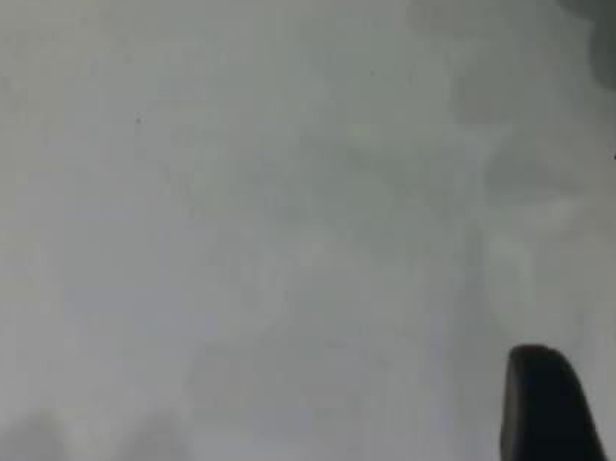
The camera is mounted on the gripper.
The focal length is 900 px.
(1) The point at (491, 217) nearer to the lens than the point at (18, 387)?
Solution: no
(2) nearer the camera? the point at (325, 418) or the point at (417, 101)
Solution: the point at (325, 418)
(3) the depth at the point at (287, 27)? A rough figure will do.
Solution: about 34cm
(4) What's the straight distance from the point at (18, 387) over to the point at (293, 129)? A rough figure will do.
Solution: about 13cm
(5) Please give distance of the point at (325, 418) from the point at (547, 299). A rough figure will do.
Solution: about 12cm
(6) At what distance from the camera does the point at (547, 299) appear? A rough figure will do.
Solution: about 37cm
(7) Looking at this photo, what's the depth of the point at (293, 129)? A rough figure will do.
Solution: about 33cm
